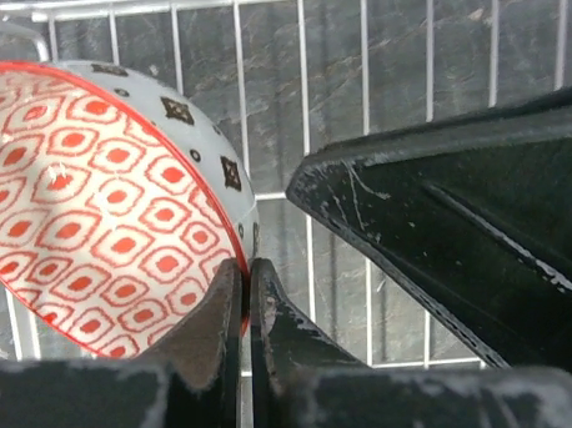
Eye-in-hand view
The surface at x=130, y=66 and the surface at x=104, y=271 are 0.116m apart.
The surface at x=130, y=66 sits 0.242m from the camera.
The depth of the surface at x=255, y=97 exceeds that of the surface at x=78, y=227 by 0.073m.
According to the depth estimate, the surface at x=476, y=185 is 0.112m from the camera.
